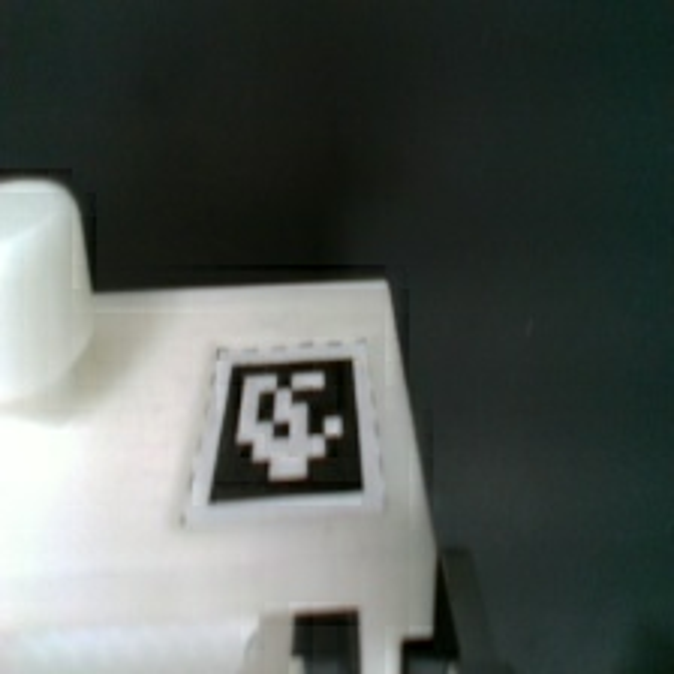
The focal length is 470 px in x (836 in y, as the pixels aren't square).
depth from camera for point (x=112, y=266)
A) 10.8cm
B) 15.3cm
A) 10.8cm
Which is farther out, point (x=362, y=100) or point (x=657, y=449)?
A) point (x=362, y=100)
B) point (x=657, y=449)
B) point (x=657, y=449)
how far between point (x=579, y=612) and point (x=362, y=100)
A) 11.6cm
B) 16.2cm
A) 11.6cm
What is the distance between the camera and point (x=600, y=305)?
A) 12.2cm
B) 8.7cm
A) 12.2cm
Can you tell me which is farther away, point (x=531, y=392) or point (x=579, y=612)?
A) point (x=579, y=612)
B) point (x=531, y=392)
A) point (x=579, y=612)
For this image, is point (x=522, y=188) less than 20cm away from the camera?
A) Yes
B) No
A) Yes
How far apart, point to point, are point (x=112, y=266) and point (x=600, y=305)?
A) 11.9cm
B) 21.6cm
A) 11.9cm
